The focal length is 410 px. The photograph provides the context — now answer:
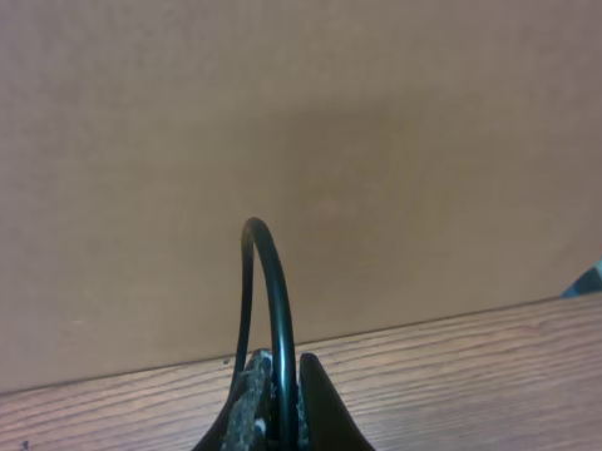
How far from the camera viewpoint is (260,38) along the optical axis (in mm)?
175

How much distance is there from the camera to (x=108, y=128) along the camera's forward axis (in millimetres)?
196

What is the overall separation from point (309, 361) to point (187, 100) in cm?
14.9

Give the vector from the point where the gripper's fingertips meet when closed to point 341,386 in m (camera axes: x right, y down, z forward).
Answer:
(0.041, 0.123, 0.302)

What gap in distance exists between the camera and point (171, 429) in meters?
0.38

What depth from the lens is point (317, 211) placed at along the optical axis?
0.27 m

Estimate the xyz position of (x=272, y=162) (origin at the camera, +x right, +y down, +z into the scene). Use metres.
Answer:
(-0.016, -0.036, 0.230)

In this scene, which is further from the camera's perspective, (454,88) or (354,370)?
(354,370)

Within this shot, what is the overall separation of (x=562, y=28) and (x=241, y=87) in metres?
0.16

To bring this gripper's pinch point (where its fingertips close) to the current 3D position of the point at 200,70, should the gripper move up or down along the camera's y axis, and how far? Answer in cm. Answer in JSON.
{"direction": "up", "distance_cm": 10.4}

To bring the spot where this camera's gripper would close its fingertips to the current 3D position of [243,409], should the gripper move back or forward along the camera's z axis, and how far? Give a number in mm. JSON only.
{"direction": "back", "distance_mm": 30}

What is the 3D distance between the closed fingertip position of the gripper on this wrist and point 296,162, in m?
0.15

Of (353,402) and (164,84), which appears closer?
(164,84)

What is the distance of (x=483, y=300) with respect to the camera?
41.9cm

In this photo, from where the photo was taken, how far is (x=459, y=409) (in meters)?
0.38

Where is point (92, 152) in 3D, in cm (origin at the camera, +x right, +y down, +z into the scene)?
(-10.6, -3.7, 20.5)

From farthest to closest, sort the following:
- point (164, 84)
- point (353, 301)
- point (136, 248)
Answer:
point (353, 301) > point (136, 248) > point (164, 84)

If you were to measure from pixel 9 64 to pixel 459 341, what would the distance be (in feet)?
1.40

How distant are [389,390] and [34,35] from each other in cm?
38.4

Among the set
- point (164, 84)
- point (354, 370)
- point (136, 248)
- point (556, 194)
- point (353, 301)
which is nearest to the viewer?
point (164, 84)

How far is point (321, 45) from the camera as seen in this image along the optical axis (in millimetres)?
182

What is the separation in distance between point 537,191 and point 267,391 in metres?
0.29

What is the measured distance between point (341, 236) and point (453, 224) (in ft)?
0.28

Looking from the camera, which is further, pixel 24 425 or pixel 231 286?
pixel 24 425

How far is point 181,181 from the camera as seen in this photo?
22.9cm

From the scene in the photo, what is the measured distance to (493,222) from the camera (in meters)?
0.32

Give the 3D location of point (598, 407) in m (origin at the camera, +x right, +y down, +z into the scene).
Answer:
(0.276, 0.169, 0.378)
